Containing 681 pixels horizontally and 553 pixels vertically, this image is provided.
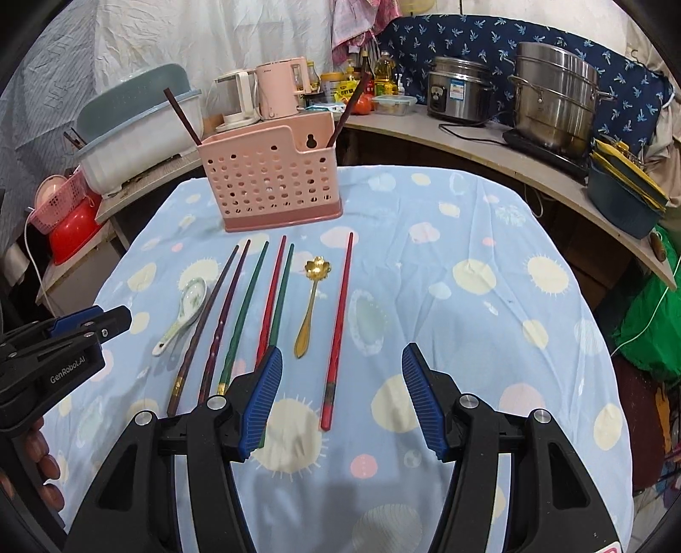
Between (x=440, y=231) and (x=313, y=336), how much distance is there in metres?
0.216

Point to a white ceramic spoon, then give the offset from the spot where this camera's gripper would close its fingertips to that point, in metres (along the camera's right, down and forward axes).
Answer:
(184, 313), offset (-0.179, -0.006, 0.130)

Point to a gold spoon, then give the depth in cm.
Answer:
[310,304], 26.3 cm

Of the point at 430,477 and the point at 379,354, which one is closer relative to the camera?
the point at 430,477

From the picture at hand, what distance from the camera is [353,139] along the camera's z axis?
0.883 meters

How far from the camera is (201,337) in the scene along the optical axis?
243 millimetres

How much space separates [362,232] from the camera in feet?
1.113

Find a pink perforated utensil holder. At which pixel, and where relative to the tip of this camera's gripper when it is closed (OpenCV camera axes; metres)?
(273,177), offset (-0.092, -0.180, 0.188)

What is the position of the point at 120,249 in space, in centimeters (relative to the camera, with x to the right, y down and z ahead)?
(-61.3, -10.2, 53.2)

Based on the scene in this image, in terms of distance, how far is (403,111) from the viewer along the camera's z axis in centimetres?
79.7

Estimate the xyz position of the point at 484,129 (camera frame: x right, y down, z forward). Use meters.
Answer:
(0.514, -0.565, 0.729)

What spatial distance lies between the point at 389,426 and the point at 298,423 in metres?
0.069

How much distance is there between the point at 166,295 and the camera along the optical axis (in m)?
0.288

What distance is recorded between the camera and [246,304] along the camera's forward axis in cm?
26.6

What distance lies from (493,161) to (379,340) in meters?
0.530

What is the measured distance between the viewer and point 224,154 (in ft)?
0.945

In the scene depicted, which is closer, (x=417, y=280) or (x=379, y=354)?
(x=379, y=354)

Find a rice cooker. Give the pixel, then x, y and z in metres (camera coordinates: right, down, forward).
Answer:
[462,92], at (0.411, -0.664, 0.650)

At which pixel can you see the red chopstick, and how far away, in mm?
(339, 328), 240 mm

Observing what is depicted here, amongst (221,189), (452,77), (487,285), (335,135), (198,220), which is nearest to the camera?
(487,285)

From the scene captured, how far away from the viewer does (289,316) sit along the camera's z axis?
254 millimetres

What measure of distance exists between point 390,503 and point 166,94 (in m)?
0.456

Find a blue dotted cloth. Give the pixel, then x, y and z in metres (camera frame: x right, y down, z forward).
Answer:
[468,277], at (0.137, -0.010, 0.263)
